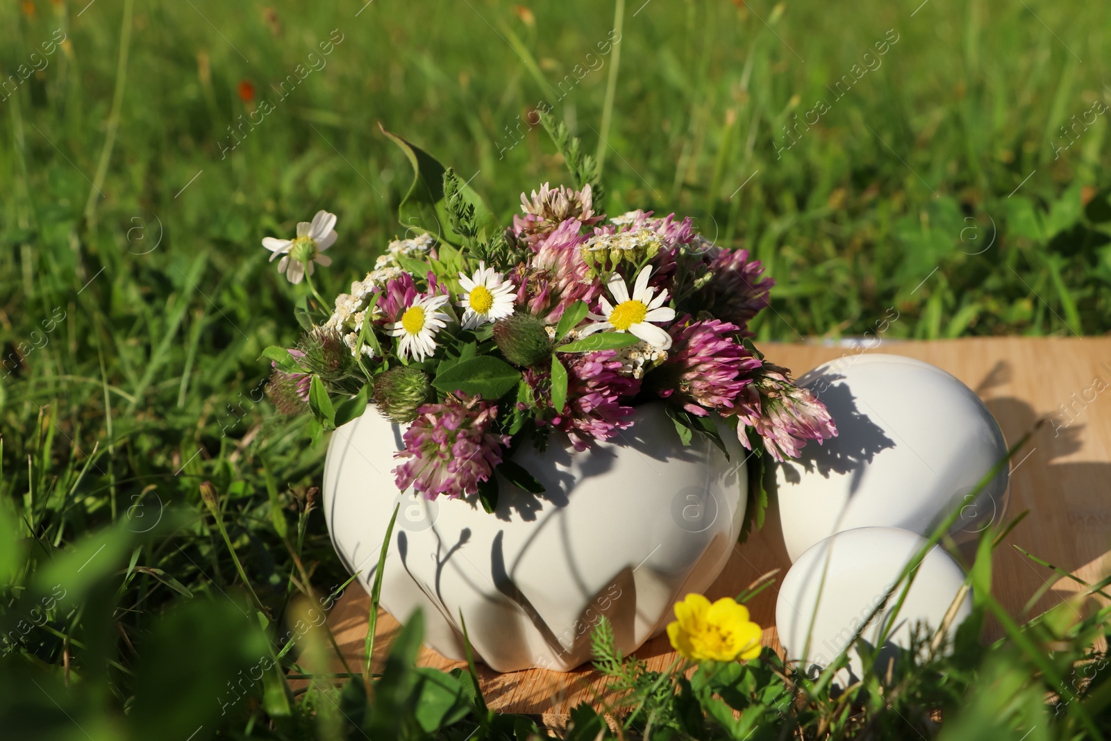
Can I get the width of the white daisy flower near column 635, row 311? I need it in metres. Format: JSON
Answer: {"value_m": 0.019}
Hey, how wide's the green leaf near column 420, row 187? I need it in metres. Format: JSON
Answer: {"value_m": 0.013}
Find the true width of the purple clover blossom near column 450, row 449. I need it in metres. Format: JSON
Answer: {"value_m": 0.031}
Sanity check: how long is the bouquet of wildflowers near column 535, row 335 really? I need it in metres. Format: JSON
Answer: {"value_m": 0.146}
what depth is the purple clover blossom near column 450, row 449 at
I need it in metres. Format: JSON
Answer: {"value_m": 0.339}
